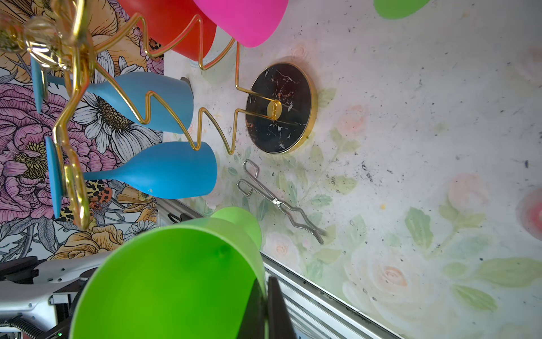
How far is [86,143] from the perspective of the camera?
589 mm

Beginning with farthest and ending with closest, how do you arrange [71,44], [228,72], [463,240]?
[228,72], [463,240], [71,44]

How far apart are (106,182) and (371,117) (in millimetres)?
795

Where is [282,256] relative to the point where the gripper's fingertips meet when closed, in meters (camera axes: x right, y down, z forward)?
(0.037, 0.101, 0.308)

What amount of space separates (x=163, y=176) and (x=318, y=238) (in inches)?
10.32

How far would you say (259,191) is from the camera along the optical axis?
0.420 metres

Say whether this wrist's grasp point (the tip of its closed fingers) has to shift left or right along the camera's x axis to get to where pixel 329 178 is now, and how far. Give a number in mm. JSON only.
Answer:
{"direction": "right", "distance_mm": 110}

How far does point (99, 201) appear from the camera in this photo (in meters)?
0.643

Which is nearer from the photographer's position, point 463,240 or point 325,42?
point 463,240

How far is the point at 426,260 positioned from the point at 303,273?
199 millimetres

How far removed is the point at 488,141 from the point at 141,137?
0.864 metres

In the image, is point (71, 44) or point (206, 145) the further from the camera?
point (206, 145)

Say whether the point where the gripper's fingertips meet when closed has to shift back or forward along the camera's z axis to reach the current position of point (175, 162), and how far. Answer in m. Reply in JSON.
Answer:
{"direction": "forward", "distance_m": 0.155}

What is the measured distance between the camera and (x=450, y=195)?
23.3 cm

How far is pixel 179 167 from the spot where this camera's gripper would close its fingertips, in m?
0.203

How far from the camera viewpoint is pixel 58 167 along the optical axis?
171mm

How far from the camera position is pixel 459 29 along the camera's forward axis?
216 mm

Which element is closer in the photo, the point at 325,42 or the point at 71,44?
the point at 71,44

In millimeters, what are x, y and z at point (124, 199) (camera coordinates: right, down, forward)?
(-519, 69, 700)

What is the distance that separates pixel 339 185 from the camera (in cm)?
31.5

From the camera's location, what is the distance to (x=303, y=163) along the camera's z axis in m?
0.353

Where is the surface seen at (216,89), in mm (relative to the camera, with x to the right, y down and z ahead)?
(-128, -218, 490)

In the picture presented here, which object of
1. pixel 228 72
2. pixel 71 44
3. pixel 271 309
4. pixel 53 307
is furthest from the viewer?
pixel 228 72

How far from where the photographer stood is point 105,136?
620 millimetres

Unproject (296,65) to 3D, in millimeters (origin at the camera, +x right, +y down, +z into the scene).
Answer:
(52, -181, 323)

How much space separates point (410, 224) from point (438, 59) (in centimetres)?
19.6

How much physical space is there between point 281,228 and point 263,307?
32.9cm
